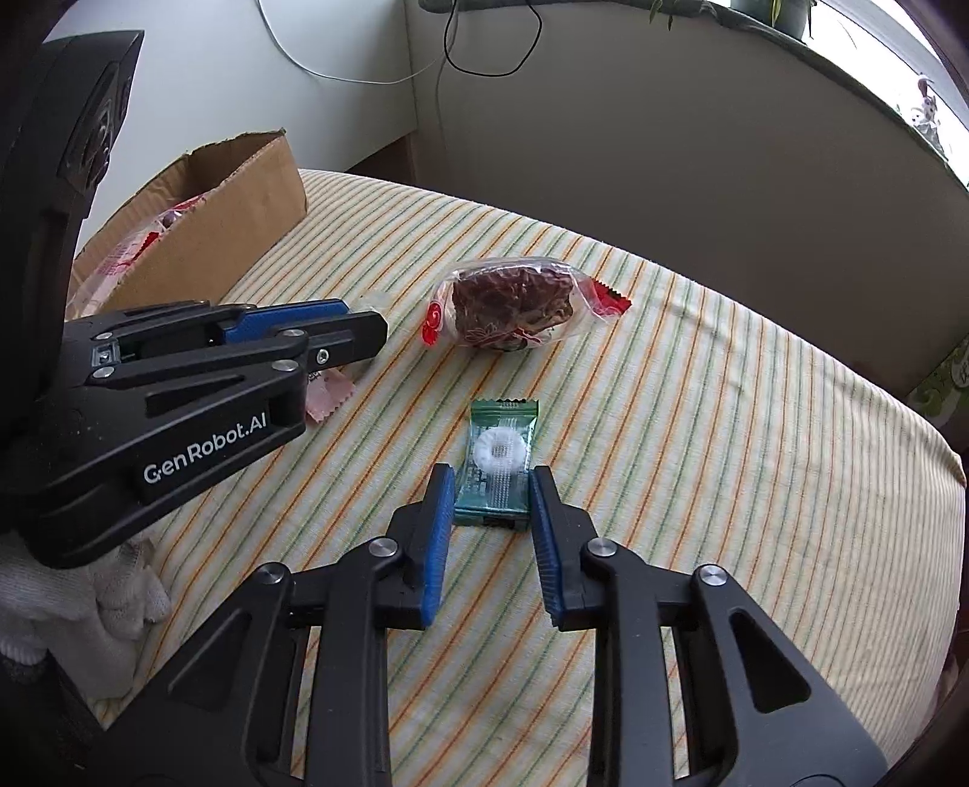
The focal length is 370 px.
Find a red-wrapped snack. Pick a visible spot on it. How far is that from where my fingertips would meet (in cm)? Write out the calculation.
Where the fingertips would meet: at (489, 484), depth ≈ 12.9 cm
Red-wrapped snack: at (502, 301), depth ≈ 13.0 cm
Forward = object depth − fingertip depth = 13.0 − 12.9 = 0.1 cm
Right of the fingertips ≈ 0.5 cm
Down from the fingertips ≈ -6.5 cm
Straight-line distance = √(forward² + right² + down²) = √(0.1² + 0.5² + (-6.5)²) = 6.5 cm
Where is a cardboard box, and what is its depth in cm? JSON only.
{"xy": [254, 203], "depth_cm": 16.7}
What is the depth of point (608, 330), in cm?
16.0
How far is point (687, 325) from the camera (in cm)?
16.2
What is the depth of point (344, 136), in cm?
46.8
